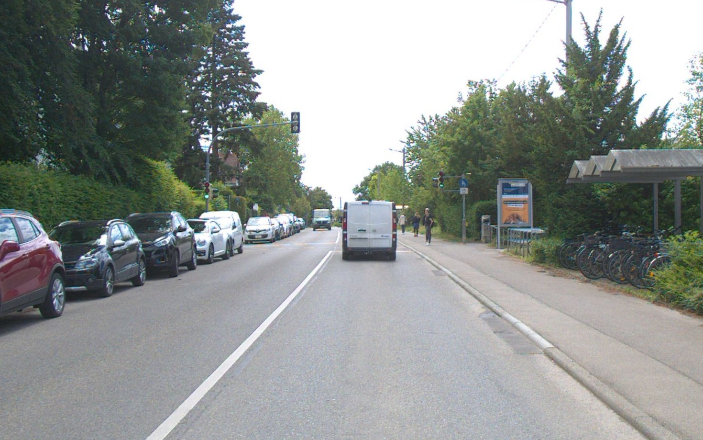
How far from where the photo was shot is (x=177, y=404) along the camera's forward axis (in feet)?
20.7

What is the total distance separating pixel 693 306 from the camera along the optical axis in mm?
11949

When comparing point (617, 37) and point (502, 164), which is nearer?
point (617, 37)

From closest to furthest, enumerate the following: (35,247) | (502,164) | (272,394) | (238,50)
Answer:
(272,394), (35,247), (502,164), (238,50)

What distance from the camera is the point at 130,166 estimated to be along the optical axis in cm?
2860

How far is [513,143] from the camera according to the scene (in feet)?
113

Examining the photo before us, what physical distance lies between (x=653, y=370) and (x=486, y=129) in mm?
36177

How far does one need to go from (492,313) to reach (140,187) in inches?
878

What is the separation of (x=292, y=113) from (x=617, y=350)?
108 ft

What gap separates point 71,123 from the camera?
1004 inches

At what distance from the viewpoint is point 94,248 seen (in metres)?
15.6

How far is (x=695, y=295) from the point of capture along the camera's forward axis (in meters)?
11.7

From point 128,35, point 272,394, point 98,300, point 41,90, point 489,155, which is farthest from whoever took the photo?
point 489,155

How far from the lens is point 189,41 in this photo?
3067 centimetres

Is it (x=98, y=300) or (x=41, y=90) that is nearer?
(x=98, y=300)

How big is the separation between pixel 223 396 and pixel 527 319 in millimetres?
5496

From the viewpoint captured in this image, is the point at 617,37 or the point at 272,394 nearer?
the point at 272,394

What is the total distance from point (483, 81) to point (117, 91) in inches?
917

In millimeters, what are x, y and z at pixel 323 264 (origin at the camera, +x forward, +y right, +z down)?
(23201, -828, 1267)

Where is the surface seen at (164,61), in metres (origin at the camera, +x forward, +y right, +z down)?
(28.10, -6.68, -5.42)

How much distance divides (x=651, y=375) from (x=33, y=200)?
17.9m

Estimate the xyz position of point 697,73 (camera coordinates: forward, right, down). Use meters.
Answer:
(18.25, 8.38, -3.37)

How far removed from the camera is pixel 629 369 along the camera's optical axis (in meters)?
7.37
